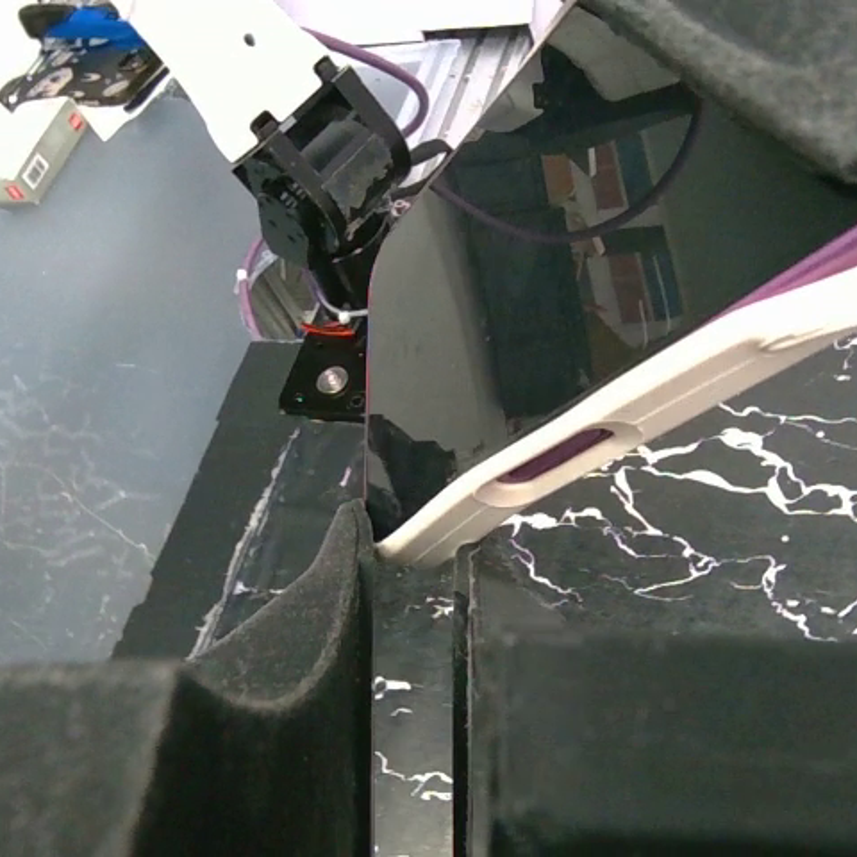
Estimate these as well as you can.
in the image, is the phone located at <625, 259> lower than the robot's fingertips no
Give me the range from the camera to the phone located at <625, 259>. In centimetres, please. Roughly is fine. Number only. 9
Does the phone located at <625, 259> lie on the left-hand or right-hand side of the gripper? right
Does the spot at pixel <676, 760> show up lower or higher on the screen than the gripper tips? lower
